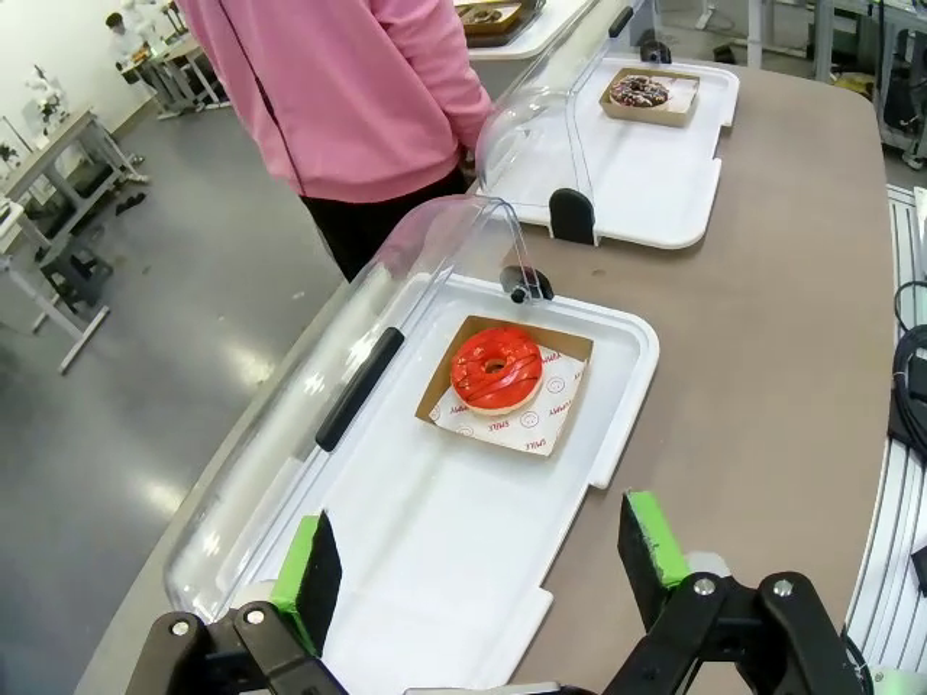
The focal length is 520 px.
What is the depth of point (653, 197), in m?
0.62
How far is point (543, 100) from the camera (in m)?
0.51
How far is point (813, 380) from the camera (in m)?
0.44
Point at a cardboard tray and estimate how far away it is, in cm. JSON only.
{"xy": [668, 115], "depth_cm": 68.0}
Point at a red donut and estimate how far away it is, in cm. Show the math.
Pixel: (497, 368)
Edge pixels: (459, 394), (537, 346)
Apparent span = sqrt((537 - 459)^2 + (394 - 346)^2) = 92 px
Physical span: about 8.9 cm
Distance = focal length * physical span / apparent span = 520 * 8.9 / 92 = 50.3 cm
